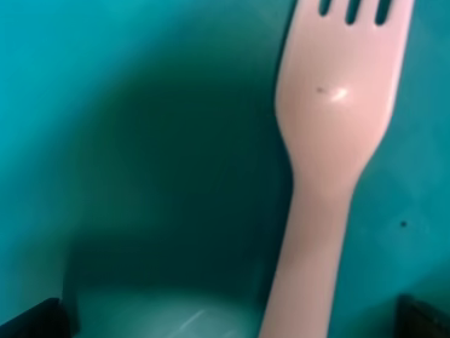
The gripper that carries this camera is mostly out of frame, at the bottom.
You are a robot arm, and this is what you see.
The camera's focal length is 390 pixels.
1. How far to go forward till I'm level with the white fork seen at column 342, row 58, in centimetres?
1.4 cm
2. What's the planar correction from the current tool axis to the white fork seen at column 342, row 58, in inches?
right by 0.9 in, up by 2.3 in
